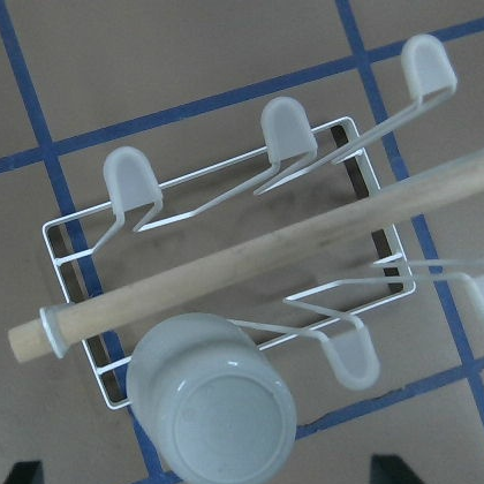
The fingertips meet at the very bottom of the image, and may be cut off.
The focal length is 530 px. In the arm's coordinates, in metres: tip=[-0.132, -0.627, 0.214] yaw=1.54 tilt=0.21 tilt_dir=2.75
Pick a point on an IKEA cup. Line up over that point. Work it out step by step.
IKEA cup: pixel (213, 402)
Going straight down, the gripper lands at: (186, 440)
Error right in the image ≈ 0.012 m
Error up in the image ≈ 0.014 m
Image right, in the arm's axes = (cos(yaw), sin(yaw)) = (cos(1.54), sin(1.54)) = (0.031, 1.000)
Image up, in the arm's axes = (-sin(yaw), cos(yaw)) = (-1.000, 0.031)
Move = error right · image right + error up · image up = 0.012 · (0.031, 1.000) + 0.014 · (-1.000, 0.031) = (-0.014, 0.012) m
New position = tip + move = (-0.132, -0.627) + (-0.014, 0.012) = (-0.146, -0.615) m
Distance to move = √((-0.014)² + 0.012²) = 0.018 m
Already lined up (within 0.02 m)? 0.018 < 0.02, so yes
